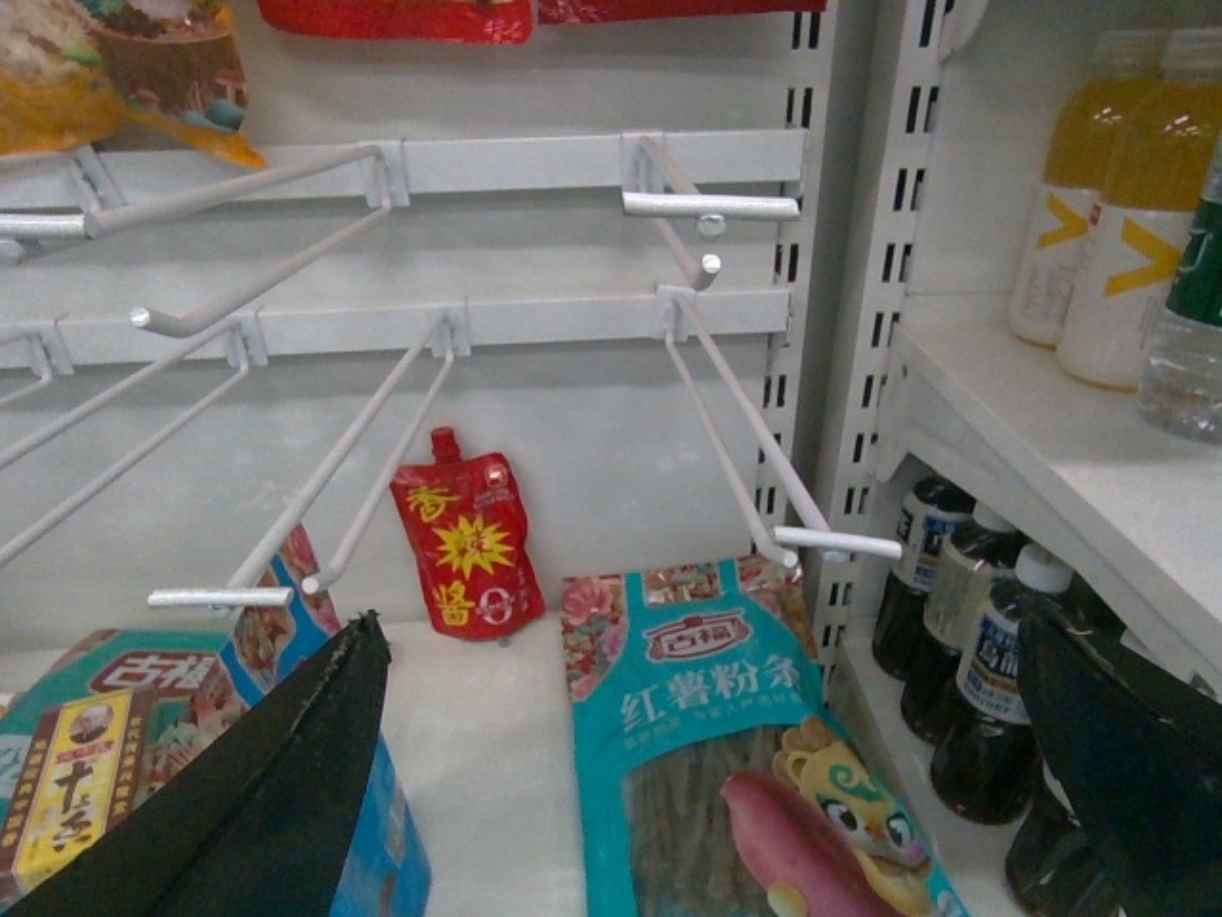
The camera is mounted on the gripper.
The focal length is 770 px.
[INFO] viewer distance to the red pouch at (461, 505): 0.577 meters.
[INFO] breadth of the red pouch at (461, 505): 0.089 meters.
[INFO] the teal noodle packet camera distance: 0.433 meters.
